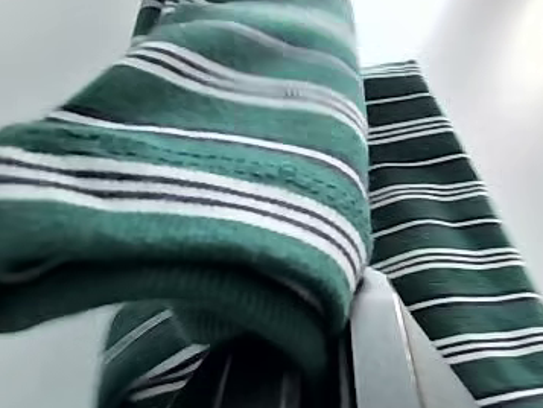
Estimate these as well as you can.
(1) Report the depth value at the point at 447,282. Use m. Digits only.
Solution: 0.162
(2) Report the depth value at the point at 204,166. Use m. Digits only.
Solution: 0.076
(3) Report the depth value at the point at 15,326. Use m. Digits only.
Solution: 0.070
(4) Report the depth value at the point at 61,370. Use m. Digits only.
Solution: 0.147
(5) Report the depth value at the point at 88,209. Use m. Digits only.
Solution: 0.067
(6) Report the depth value at the point at 102,119. Use m. Digits only.
Solution: 0.080
